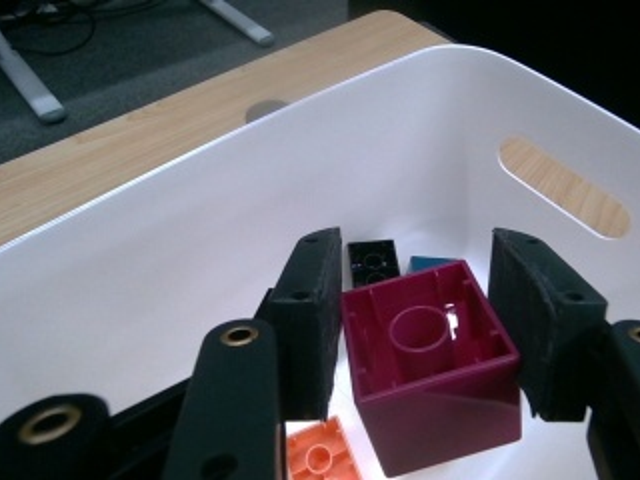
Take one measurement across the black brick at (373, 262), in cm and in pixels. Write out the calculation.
Real size ≈ 3.0 cm
Endpoints: (351, 265), (397, 260)
Apparent size = sqrt((397 - 351)^2 + (265 - 260)^2) = 46 px
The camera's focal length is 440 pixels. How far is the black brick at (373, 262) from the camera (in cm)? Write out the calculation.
Depth = focal length * real size / apparent size = 440 * 3.0 / 46 = 28.7 cm
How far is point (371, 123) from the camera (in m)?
0.228
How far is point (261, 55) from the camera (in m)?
1.580
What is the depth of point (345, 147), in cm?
22.6
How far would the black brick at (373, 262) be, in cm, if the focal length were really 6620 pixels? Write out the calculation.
Depth = focal length * real size / apparent size = 6620 * 3.0 / 46 = 431.7 cm
